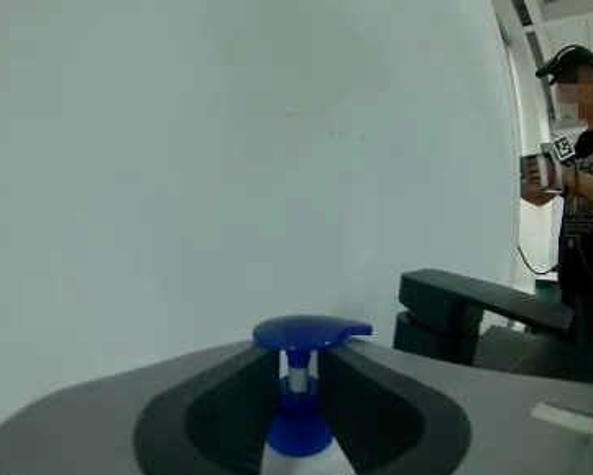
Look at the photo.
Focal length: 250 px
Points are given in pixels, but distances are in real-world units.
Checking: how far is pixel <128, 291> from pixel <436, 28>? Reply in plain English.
Estimated: 15.9 inches.
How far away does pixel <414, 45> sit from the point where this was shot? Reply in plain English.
7.8 inches, roughly.
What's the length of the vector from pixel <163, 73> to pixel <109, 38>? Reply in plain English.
Around 1.1 inches, point to point.
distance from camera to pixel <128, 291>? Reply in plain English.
Its depth is about 3.5 inches.
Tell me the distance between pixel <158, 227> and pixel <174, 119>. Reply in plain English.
~1.8 inches
